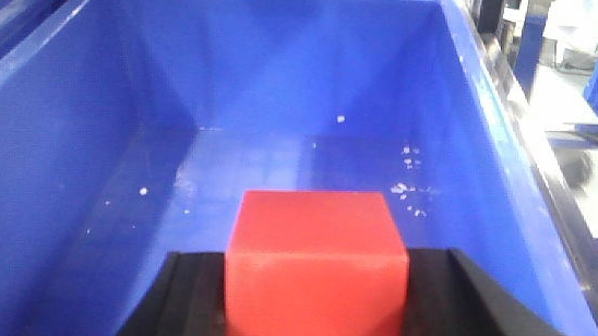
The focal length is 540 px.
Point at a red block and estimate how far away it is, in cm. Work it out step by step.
Pixel: (318, 262)
Endpoints: (226, 298), (404, 300)
Apparent size = √((404 − 226)² + (300 − 298)²) = 178 px
Real size ≈ 3.4 cm
Distance from the camera = focal length × real size ÷ apparent size = 540 × 3.4 ÷ 178 = 10.3 cm
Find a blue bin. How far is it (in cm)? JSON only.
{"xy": [160, 99], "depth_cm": 59.4}
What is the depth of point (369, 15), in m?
0.53
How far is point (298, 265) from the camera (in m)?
0.10
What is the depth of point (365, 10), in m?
0.52
